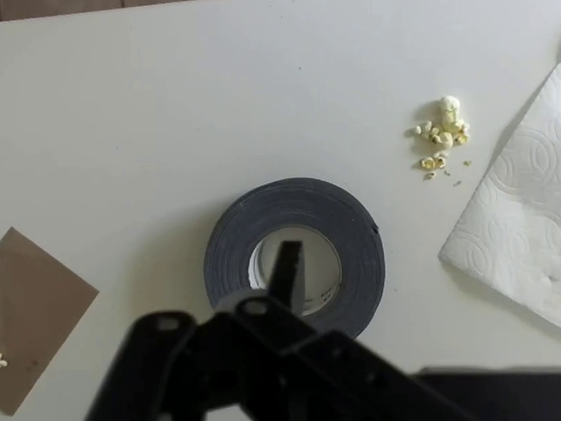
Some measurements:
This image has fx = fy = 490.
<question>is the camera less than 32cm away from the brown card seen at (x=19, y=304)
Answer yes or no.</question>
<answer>No.</answer>
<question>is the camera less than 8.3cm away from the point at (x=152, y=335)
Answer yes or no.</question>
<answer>No.</answer>
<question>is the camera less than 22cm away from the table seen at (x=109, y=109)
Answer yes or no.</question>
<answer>No.</answer>
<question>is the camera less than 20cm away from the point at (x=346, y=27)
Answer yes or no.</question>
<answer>No.</answer>
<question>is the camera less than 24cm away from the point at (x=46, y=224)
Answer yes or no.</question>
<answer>No.</answer>
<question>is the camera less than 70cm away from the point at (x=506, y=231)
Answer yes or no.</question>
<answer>Yes.</answer>
